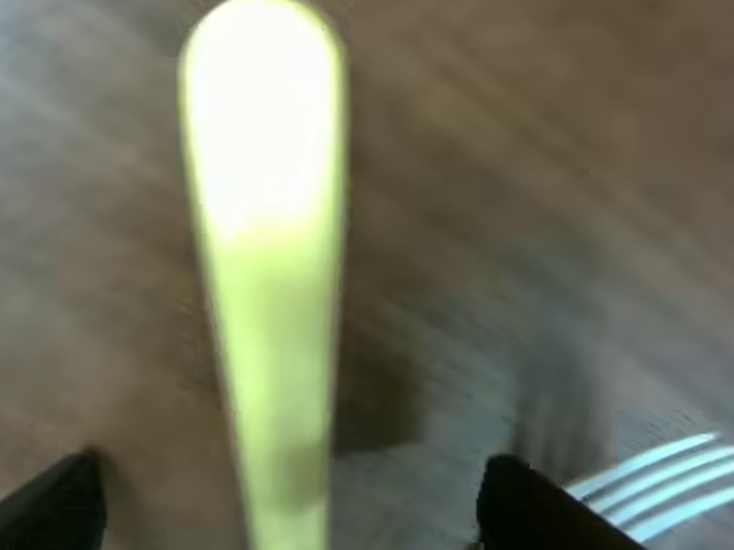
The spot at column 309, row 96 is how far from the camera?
0.088 metres

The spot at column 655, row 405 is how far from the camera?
0.125 metres

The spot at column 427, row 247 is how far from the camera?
0.103 metres

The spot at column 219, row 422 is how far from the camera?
0.098 metres

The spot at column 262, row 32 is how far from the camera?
0.084 metres

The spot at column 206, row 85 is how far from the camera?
0.084 metres

